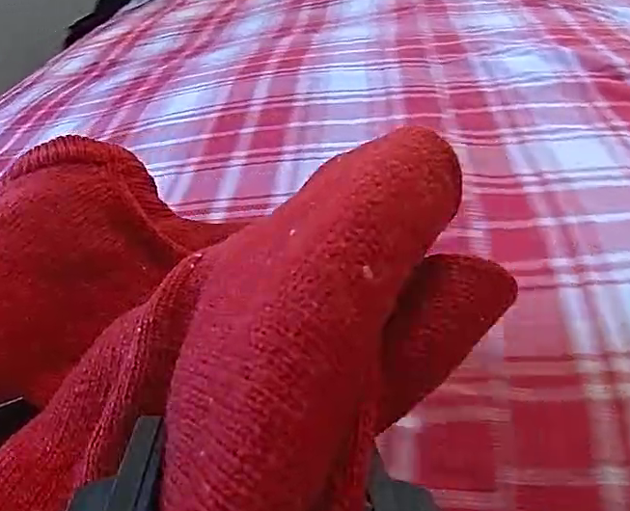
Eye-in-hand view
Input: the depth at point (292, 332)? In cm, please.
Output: I'd estimate 9.8 centimeters.
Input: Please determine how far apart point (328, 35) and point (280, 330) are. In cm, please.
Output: Around 64.3 centimeters.
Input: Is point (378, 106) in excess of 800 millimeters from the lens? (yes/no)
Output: No
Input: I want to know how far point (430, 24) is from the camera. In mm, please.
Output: 639 millimeters from the camera.
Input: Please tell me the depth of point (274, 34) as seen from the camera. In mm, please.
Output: I'd say 736 millimeters.
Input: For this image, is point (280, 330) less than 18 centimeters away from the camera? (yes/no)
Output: Yes
